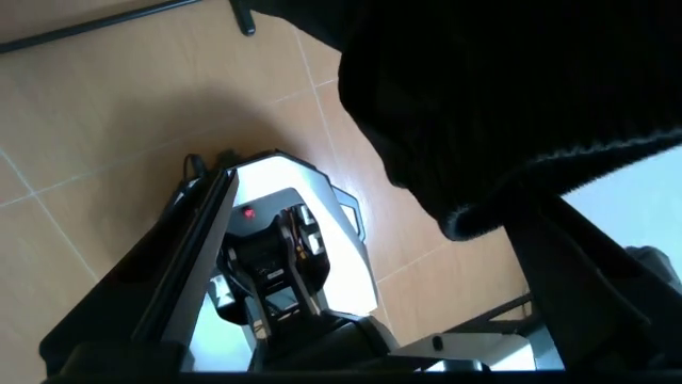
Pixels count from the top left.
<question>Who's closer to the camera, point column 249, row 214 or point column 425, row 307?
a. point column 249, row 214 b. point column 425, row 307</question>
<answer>a</answer>
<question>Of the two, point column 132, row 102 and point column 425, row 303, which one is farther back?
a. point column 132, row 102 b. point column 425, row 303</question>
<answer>b</answer>
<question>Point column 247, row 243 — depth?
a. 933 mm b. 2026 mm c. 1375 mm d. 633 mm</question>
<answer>a</answer>
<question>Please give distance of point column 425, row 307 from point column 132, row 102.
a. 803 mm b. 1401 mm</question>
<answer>b</answer>
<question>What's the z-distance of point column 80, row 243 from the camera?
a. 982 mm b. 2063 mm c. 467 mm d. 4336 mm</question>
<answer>a</answer>
